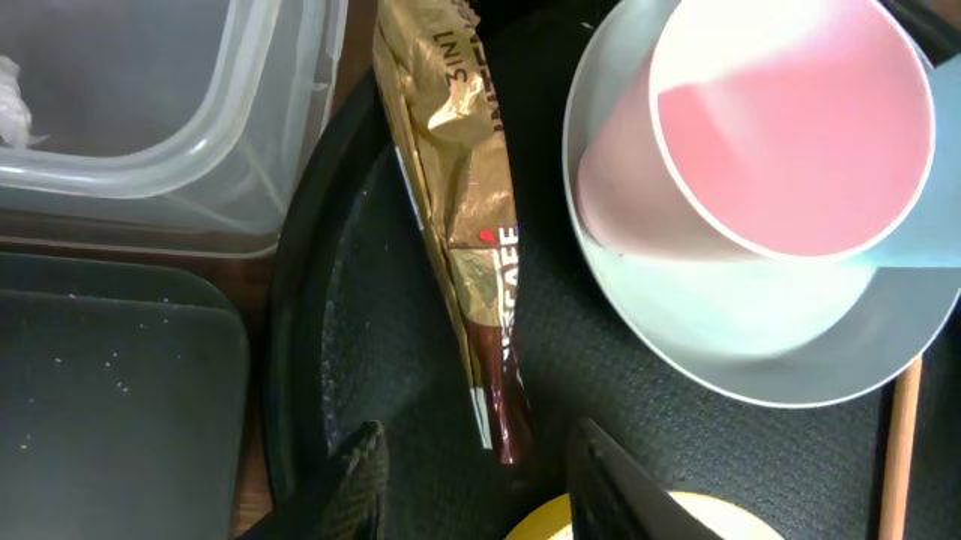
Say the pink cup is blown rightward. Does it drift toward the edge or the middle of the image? the edge
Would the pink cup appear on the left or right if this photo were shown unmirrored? right
